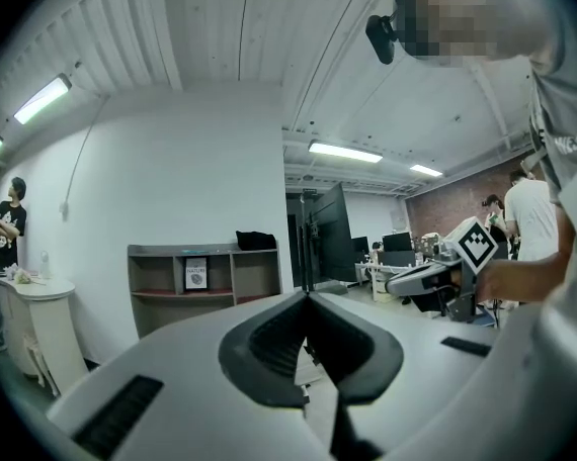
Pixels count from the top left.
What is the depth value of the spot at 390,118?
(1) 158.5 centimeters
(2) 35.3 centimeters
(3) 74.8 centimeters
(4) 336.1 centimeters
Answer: (1) 158.5 centimeters
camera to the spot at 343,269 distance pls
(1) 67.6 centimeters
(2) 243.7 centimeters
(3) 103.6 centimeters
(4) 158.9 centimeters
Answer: (3) 103.6 centimeters
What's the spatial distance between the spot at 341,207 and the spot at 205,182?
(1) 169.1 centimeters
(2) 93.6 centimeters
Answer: (2) 93.6 centimeters
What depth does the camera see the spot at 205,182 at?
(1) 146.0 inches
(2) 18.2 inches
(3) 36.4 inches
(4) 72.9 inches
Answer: (3) 36.4 inches
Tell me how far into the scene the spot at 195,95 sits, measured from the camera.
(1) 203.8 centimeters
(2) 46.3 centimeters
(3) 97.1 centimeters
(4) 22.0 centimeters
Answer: (3) 97.1 centimeters
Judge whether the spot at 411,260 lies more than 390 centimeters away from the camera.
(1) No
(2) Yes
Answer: (1) No
